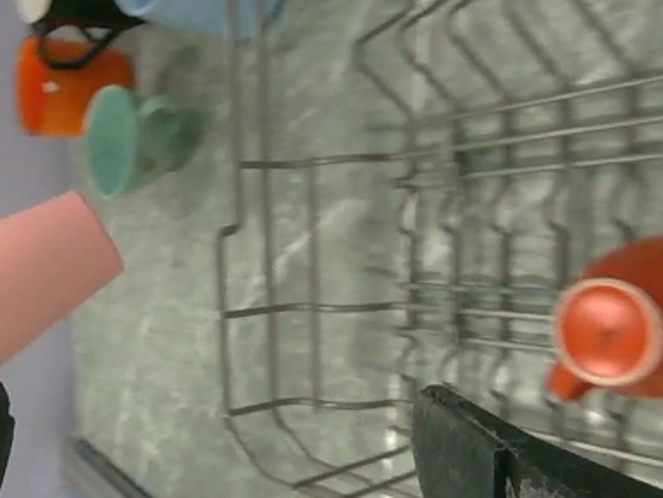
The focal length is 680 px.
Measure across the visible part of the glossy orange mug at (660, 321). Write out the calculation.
True size ≈ 6.0 cm
Endpoints: (659, 237), (662, 399)
Size in the image = √((662 - 659)² + (399 - 237)²) = 162 px
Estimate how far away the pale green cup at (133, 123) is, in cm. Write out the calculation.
True size ≈ 7.4 cm
Endpoints: (122, 89), (152, 180)
Size in the image = √((152 - 122)² + (180 - 89)²) = 96 px
Depth = focal length · true size / size in the image = 680 · 7.4 / 96 = 52.4 cm
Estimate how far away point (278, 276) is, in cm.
48.5
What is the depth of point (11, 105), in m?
0.762
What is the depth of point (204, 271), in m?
0.566
